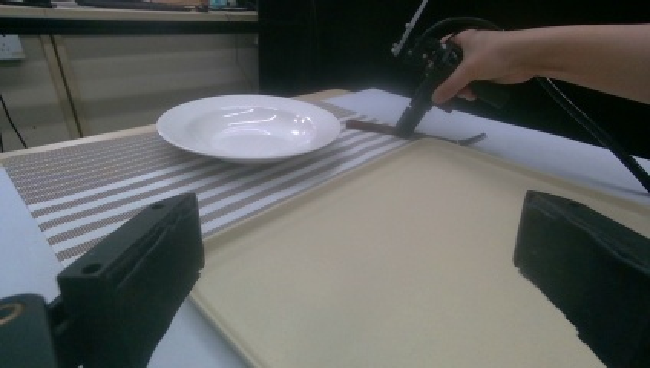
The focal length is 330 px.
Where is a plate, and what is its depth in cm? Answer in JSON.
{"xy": [249, 124], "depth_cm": 45.4}
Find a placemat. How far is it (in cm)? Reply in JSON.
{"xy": [91, 177], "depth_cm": 32.6}
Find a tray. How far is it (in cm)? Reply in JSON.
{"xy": [399, 253], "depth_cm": 26.0}
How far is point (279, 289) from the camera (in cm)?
21.9
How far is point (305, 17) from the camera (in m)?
1.46
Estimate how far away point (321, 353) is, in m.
0.18
